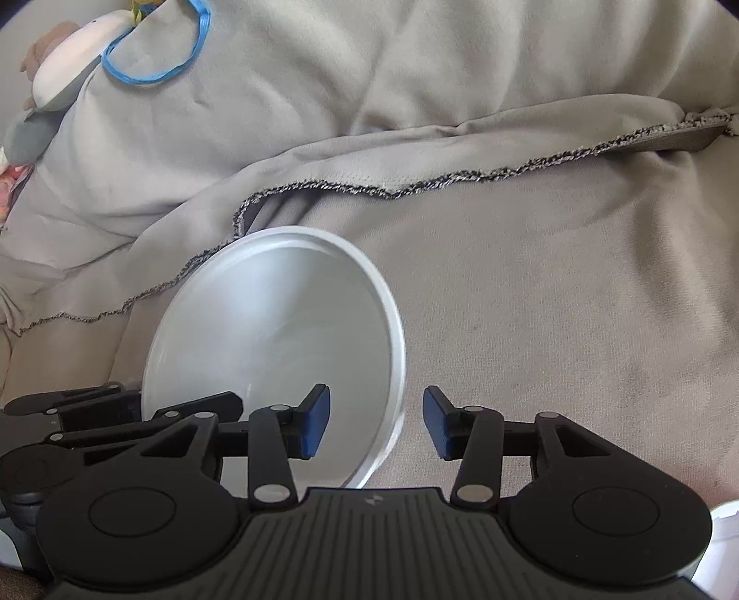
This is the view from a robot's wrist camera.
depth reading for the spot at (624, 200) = 0.19 metres.
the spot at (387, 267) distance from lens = 0.24 metres.
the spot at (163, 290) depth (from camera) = 0.36 metres.
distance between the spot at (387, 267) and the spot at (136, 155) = 0.38 metres.
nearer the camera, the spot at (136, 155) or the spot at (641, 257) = The spot at (641, 257).
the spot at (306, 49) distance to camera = 0.24 metres.
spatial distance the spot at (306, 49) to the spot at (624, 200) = 0.29 metres.
